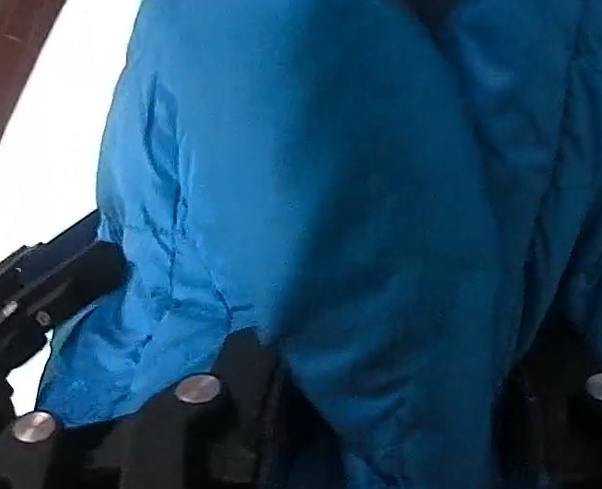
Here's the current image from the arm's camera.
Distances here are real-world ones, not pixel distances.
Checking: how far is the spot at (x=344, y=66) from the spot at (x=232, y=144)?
2.2 cm
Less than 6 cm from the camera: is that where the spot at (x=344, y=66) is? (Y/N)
N
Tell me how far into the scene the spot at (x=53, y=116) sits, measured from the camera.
63.1 cm
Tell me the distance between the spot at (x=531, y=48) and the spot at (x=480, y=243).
3.1 cm
